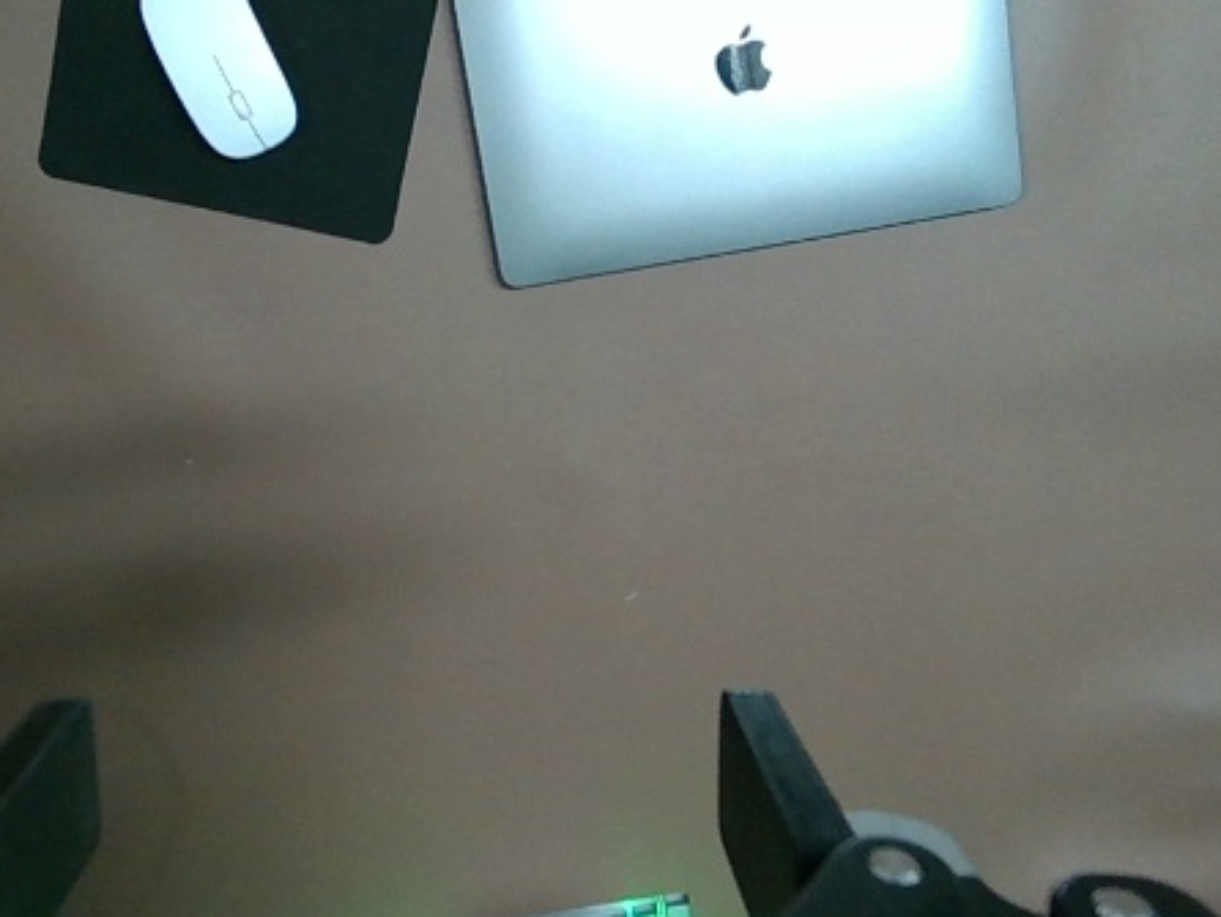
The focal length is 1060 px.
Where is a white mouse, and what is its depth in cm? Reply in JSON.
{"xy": [201, 20], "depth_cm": 57.4}
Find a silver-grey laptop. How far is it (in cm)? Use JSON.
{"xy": [754, 53], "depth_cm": 59.2}
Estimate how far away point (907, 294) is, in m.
0.618
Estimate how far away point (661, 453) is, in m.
0.633
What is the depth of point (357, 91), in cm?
60.0
